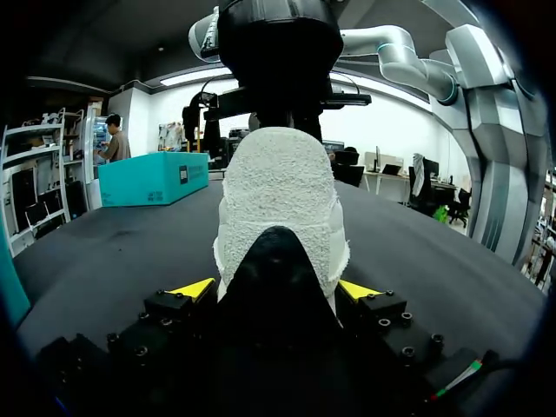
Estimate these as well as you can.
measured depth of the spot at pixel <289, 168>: 0.094 metres
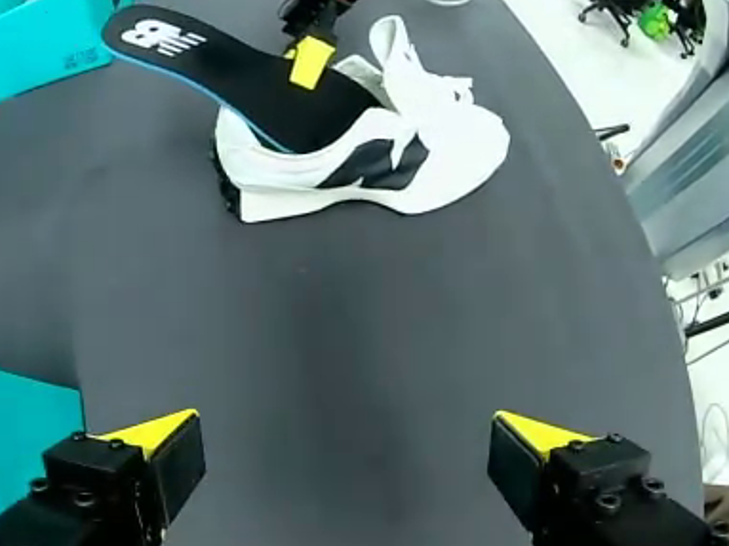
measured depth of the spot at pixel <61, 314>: 0.295 metres
